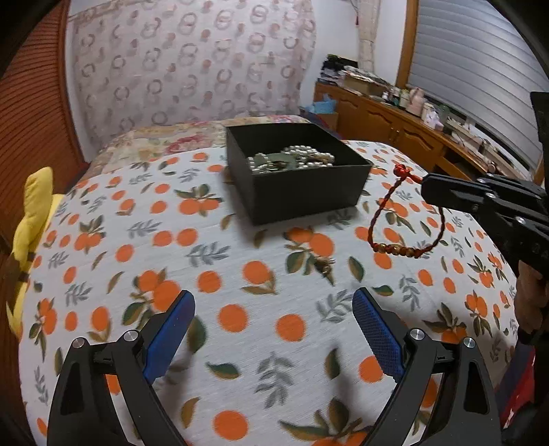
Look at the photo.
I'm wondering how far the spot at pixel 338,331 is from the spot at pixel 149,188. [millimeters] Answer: 257
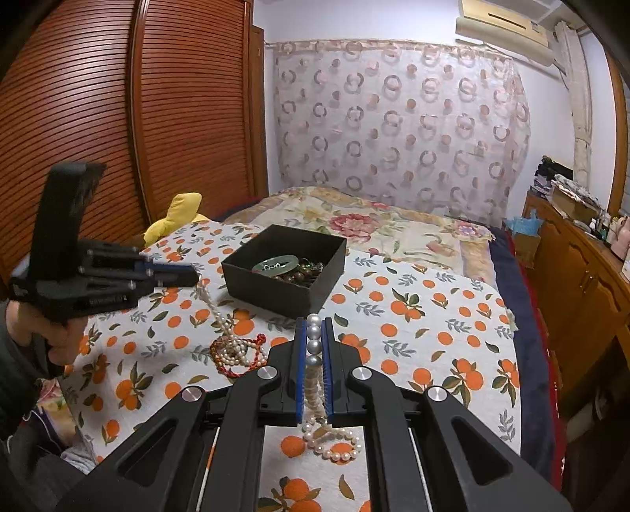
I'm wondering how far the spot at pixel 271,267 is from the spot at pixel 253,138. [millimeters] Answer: 1217
